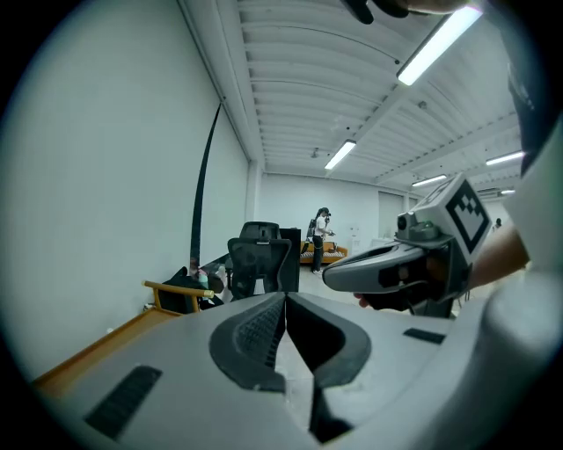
In camera coordinates, the surface at (x=356, y=170) has a depth of 3.8 m.
The nearer to the camera, of the surface at (x=325, y=253) and the surface at (x=237, y=113), is the surface at (x=237, y=113).
The camera sees the surface at (x=319, y=185) at a depth of 4.2 m.
